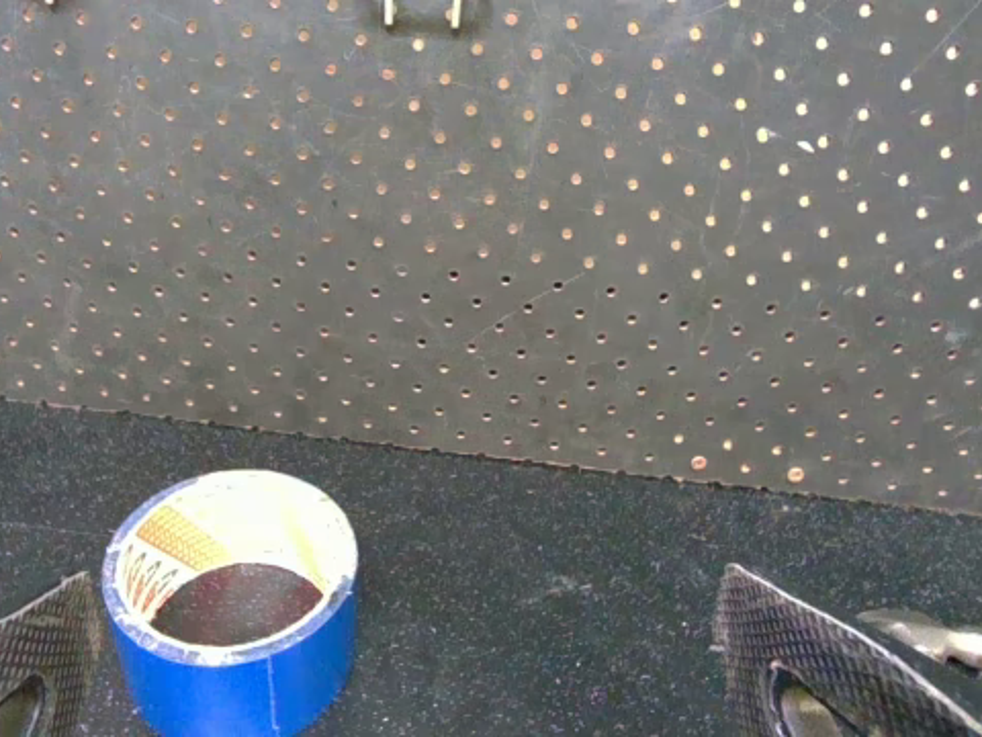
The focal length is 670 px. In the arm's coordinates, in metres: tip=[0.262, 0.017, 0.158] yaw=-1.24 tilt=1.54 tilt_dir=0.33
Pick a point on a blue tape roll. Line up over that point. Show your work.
Blue tape roll: at (254, 688)
Spot straight below the gripper: below the picture
Offset right in the picture ≈ -0.042 m
Offset up in the picture ≈ 0.063 m
Picture right, in the arm's axes = (cos(yaw), sin(yaw)) = (cos(-1.24), sin(-1.24)) = (0.325, -0.946)
Picture up, in the arm's axes = (-sin(yaw), cos(yaw)) = (0.946, 0.325)
Move = offset right × picture right + offset up × picture up = -0.042 × (0.325, -0.946) + 0.063 × (0.946, 0.325) = (0.046, 0.060) m
Goal = tip + move = (0.262, 0.017) + (0.046, 0.060) = (0.308, 0.077) m
Length of the move = √(0.046² + 0.060²) = 0.076 m
Lined up already (within 0.02 m)? 0.076 ≥ 0.02, so no
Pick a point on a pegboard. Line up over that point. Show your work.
Pegboard: at (641, 236)
Spot straight below the gripper: below the picture
Offset right in the picture ≈ 0.107 m
Offset up in the picture ≈ 0.236 m
Picture right, in the arm's axes = (cos(yaw), sin(yaw)) = (cos(-1.24), sin(-1.24)) = (0.325, -0.946)
Picture up, in the arm's axes = (-sin(yaw), cos(yaw)) = (0.946, 0.325)
Move = offset right × picture right + offset up × picture up = 0.107 × (0.325, -0.946) + 0.236 × (0.946, 0.325) = (0.258, -0.025) m
Goal = tip + move = (0.262, 0.017) + (0.258, -0.025) = (0.520, -0.008) m
Length of the move = √(0.258² + (-0.025)²) = 0.259 m
Lined up already (within 0.02 m)? 0.259 ≥ 0.02, so no
